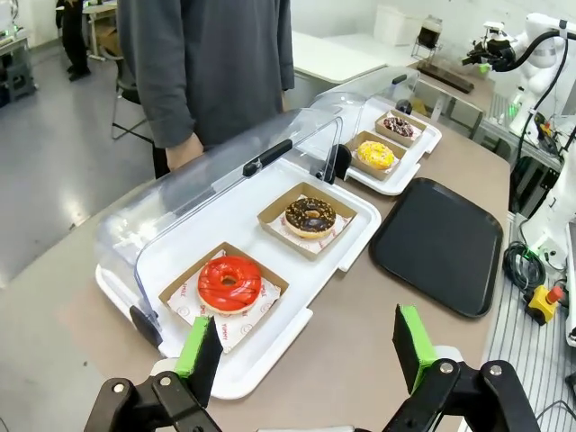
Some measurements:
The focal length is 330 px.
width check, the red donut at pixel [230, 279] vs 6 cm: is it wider Yes.
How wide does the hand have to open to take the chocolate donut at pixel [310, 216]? 8.7 cm.
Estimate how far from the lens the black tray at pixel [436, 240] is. 62.5 cm.
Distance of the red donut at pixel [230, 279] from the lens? 47.3 cm.
